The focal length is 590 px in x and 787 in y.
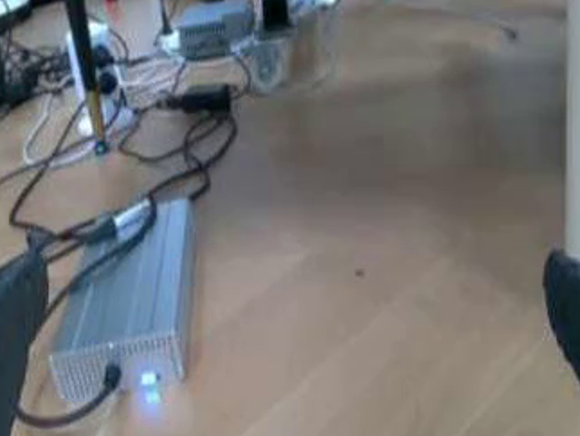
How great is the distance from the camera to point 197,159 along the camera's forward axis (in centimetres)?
99.0

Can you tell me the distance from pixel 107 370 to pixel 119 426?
4.8cm

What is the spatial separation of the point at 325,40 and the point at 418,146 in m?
0.575

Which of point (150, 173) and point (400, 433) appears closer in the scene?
point (400, 433)

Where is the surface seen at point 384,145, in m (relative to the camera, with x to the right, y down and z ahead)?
(0.148, -0.086, 0.950)

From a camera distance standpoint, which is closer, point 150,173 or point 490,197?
point 490,197

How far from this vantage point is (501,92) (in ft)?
3.403

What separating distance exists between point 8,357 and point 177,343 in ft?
1.618

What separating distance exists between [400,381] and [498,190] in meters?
0.326

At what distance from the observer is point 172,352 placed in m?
0.582

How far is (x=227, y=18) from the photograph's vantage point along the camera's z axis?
4.791 feet

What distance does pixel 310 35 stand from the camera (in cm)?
149.1

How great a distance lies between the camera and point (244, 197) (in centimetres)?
88.6

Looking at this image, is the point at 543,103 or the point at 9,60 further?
the point at 9,60

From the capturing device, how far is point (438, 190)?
2.658 feet

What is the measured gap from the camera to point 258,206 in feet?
2.817

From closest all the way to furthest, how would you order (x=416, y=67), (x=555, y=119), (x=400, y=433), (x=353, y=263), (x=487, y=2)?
(x=400, y=433) < (x=353, y=263) < (x=555, y=119) < (x=416, y=67) < (x=487, y=2)

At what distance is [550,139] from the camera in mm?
878

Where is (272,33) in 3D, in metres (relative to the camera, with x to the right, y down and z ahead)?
(-0.037, -0.273, 1.167)

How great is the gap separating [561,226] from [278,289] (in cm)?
33.4

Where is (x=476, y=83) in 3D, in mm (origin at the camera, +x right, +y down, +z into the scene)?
(330, -178, 1084)

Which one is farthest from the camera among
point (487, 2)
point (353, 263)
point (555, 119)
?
point (487, 2)

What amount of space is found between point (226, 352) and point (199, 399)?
0.198 ft
